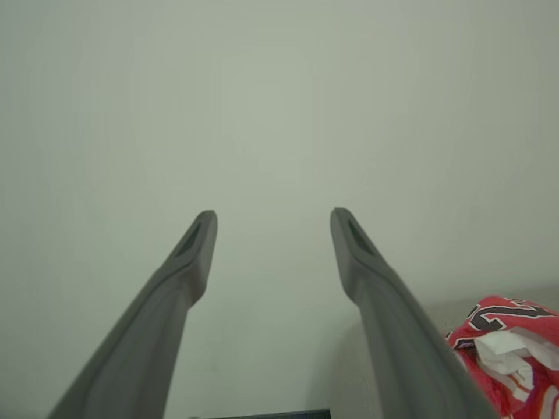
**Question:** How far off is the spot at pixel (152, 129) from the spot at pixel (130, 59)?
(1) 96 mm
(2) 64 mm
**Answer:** (1) 96 mm

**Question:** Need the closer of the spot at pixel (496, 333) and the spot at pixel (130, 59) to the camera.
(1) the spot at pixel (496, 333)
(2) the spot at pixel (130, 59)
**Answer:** (1) the spot at pixel (496, 333)

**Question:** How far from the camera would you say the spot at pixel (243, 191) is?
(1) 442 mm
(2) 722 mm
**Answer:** (1) 442 mm

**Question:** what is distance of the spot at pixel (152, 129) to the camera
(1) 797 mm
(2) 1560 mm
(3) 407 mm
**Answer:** (3) 407 mm

